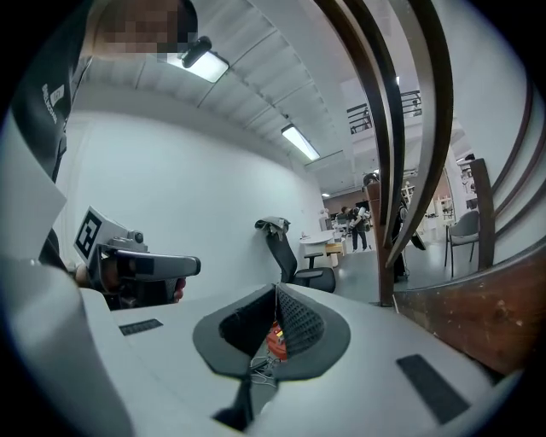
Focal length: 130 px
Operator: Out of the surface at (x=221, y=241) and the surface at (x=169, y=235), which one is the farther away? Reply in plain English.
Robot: The surface at (x=221, y=241) is farther.
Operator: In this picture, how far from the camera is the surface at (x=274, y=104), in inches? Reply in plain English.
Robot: It's about 55.7 inches away.
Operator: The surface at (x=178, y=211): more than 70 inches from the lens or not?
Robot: nope
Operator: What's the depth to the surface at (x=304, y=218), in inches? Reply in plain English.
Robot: Roughly 109.5 inches from the viewpoint.
